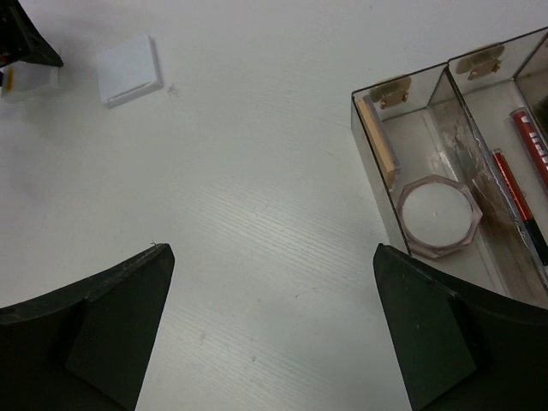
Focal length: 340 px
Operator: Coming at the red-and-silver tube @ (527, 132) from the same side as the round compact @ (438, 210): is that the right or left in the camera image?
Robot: Left
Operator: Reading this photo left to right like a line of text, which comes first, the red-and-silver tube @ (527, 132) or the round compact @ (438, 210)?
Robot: The round compact
